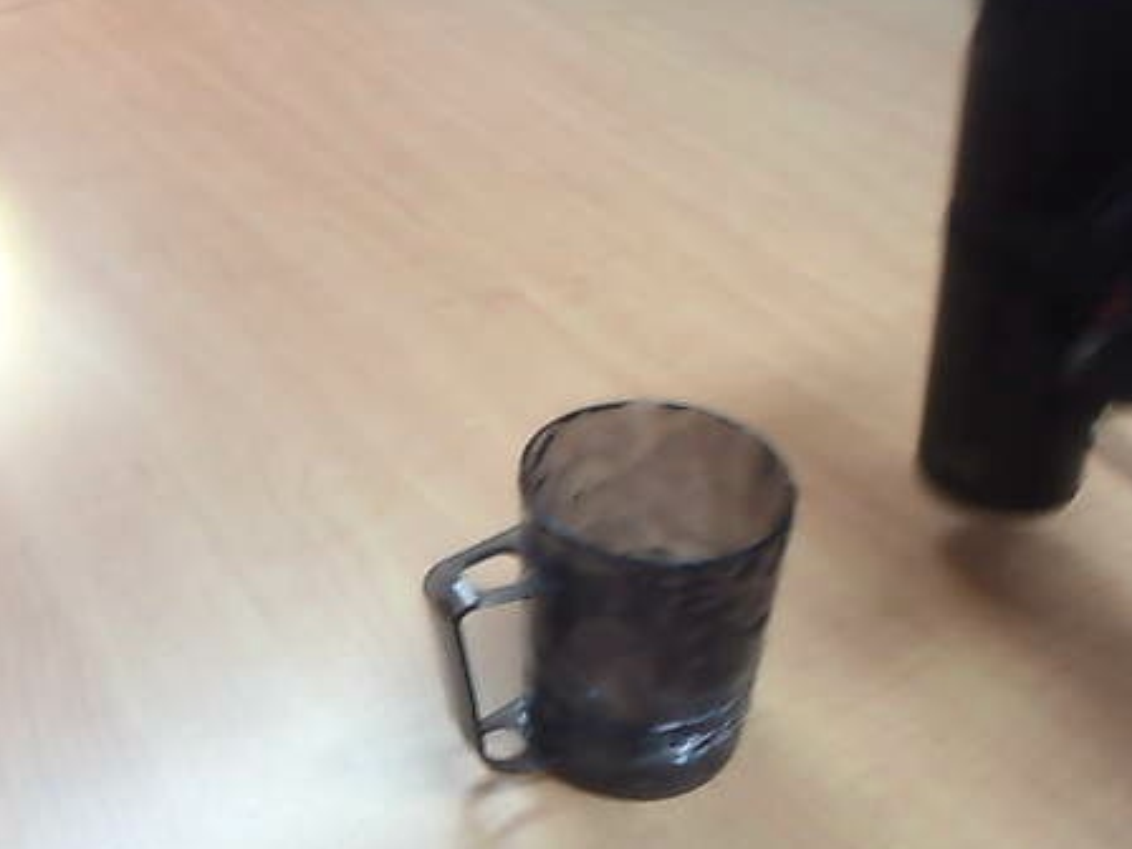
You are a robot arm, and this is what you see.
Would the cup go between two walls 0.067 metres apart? nope
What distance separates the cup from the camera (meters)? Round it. 0.29 metres
